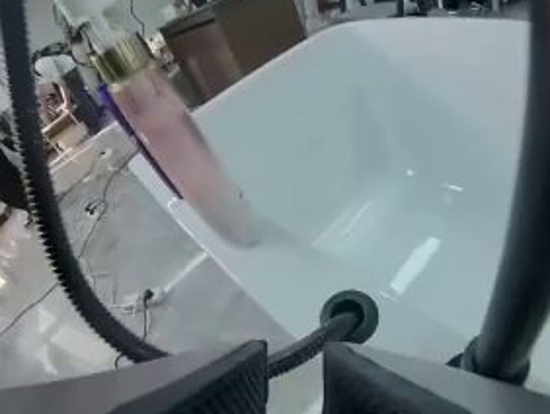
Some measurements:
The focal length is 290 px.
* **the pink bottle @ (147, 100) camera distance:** 20.0cm
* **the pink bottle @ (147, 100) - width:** 4.3cm
